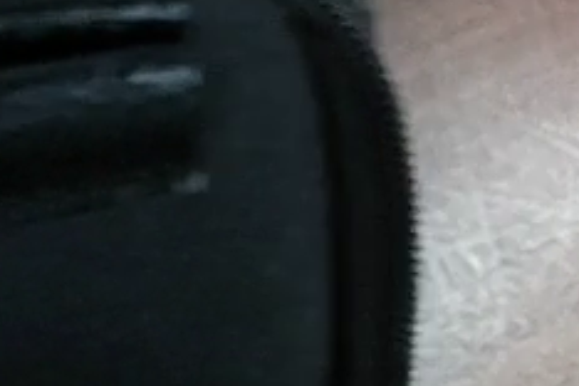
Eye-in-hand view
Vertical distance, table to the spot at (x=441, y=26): 0.0 cm
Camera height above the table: 11.3 cm
